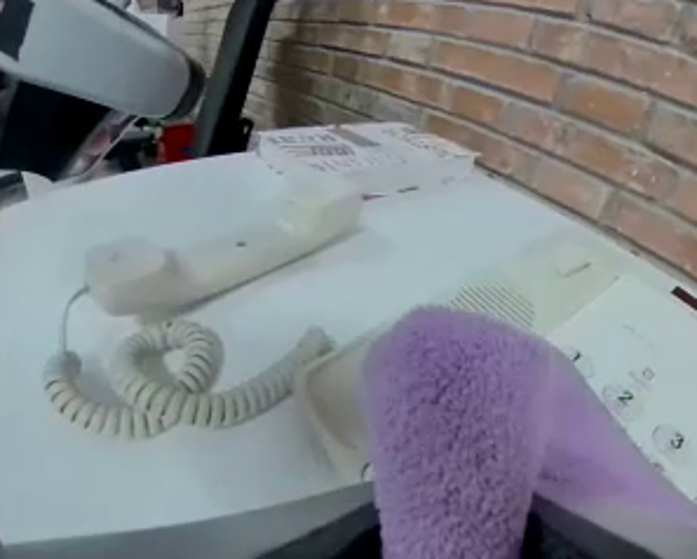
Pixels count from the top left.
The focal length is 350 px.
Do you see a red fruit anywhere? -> No.
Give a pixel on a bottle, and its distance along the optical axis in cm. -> Not in this picture.
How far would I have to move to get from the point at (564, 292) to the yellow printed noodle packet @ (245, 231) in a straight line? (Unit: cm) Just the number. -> No yellow printed noodle packet in view.
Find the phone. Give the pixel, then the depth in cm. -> (646, 351), 13.0cm
